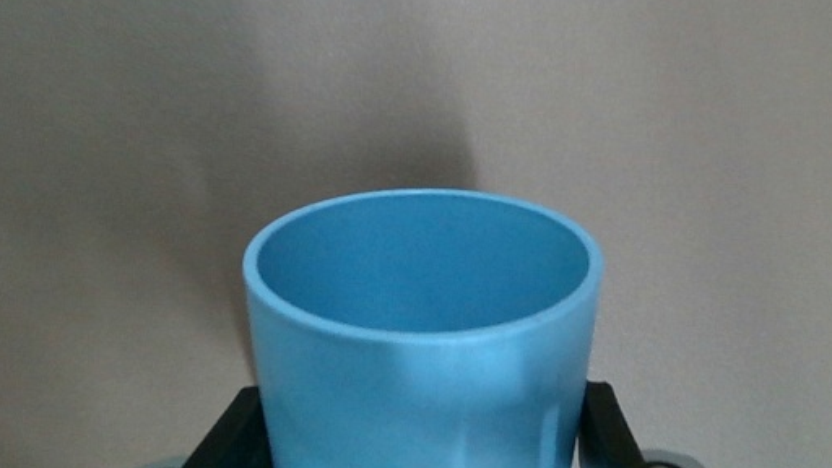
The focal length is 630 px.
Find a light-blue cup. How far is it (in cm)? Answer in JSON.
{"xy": [423, 319], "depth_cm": 17.7}
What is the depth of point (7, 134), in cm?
18.2
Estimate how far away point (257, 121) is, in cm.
19.3
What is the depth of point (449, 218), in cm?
17.1
